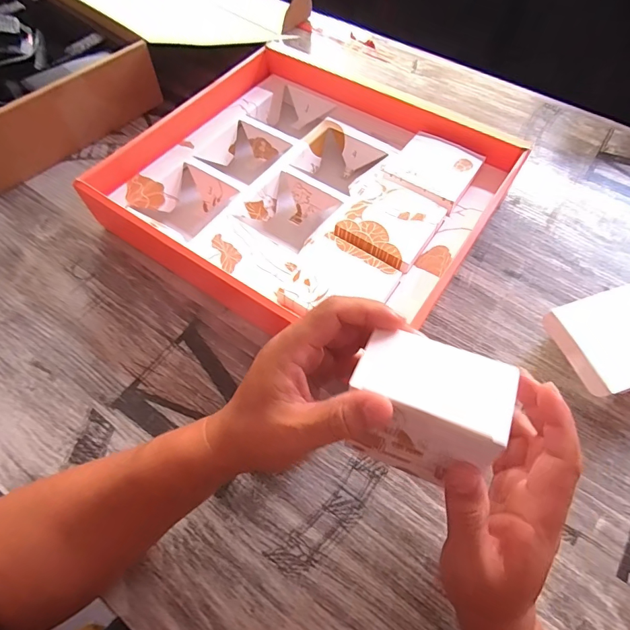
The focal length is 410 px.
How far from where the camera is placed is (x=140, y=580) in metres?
0.315

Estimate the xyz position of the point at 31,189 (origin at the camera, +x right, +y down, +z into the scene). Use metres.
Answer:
(-0.357, -0.158, 0.518)

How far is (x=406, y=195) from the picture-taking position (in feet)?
1.425

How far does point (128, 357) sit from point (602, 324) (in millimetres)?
444

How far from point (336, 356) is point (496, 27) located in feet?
7.824

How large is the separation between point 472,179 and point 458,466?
341 millimetres

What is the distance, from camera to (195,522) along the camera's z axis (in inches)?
13.17

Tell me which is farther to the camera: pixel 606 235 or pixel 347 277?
pixel 606 235

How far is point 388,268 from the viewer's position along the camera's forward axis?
15.44 inches

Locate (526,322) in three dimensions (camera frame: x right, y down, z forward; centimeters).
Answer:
(21.9, 0.8, 42.6)

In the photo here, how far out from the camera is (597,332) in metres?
0.364

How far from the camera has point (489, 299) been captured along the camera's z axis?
440 mm

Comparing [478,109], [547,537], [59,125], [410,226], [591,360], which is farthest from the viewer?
[478,109]

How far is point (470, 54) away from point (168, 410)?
2.680 m

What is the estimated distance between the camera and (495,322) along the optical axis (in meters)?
0.426

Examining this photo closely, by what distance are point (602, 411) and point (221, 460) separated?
0.348 metres

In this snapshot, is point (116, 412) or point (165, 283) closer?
point (116, 412)

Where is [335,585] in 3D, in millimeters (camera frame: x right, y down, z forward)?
(16, 207, 314)

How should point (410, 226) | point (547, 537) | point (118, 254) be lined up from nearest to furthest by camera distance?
point (547, 537) < point (410, 226) < point (118, 254)

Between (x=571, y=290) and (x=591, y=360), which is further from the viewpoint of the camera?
(x=571, y=290)

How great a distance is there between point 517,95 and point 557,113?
0.213 feet

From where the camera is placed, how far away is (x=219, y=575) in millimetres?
317

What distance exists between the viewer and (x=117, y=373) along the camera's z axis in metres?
0.396
